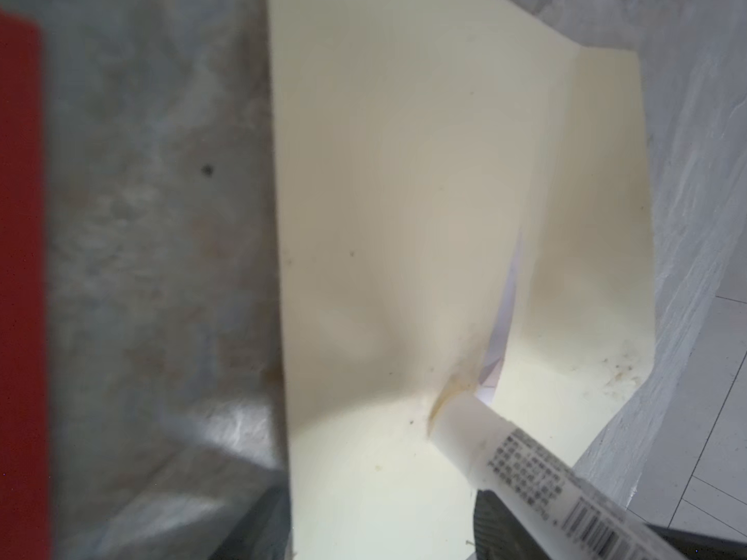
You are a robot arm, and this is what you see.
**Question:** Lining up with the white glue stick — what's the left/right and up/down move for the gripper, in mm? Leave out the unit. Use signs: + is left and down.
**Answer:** [-58, 3]

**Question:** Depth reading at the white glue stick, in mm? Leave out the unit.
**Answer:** 86

